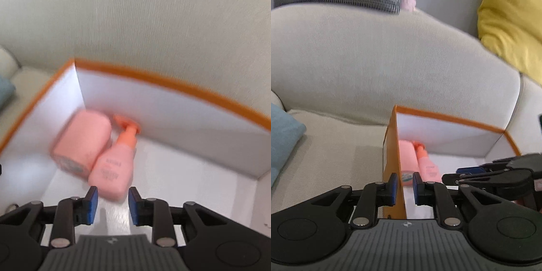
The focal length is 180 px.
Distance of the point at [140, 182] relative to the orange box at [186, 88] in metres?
About 0.145 meters, straight-line.
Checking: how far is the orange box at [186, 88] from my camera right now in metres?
I'd estimate 0.182 meters.
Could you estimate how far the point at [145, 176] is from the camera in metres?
0.257 meters from the camera.
